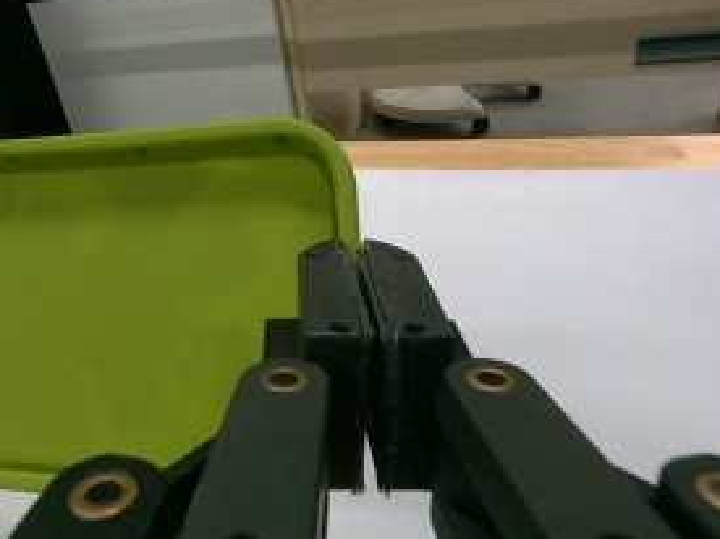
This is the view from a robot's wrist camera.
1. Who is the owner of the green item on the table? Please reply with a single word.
Unknown
2. Which would the camera see as farther away: the spot at (289, 19) or the point at (37, 304)?
spot at (289, 19)
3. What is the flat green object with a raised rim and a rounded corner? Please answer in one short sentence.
It is a green tray.
4. Could you figure out which of the spot at (53, 200) and the spot at (435, 268) is farther away?
spot at (435, 268)
5. From where this photo was taken, how far away is the spot at (668, 349)? (in cm) Digits only.
25.3
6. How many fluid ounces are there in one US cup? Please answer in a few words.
Eight US fluid ounces
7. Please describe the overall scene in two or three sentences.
A closed black robotic gripper extends over a table with a white surface and a light wooden edge. A green tray with a raised rim lies on the left side of the table. Beyond the table, beige and grey panels and part of a wheeled object on a grey floor are visible.
